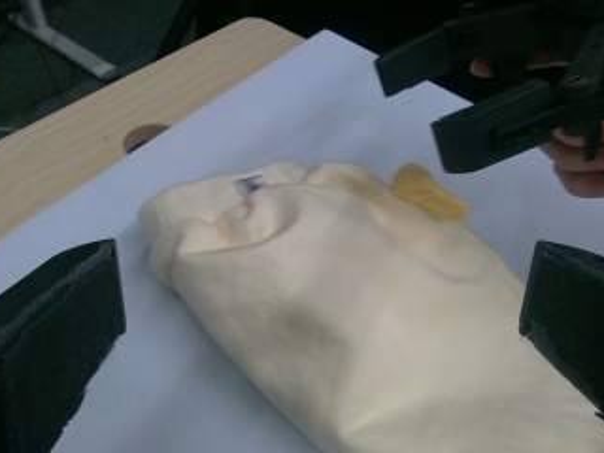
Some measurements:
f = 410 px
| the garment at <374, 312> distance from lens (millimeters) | 201 |
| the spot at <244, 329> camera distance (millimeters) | 191 |
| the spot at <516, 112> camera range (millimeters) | 146 |
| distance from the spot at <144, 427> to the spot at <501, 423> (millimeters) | 170 |
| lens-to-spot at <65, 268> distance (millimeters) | 68 |
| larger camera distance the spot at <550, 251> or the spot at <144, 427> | spot at <144, 427> |
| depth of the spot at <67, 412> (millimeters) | 65 |
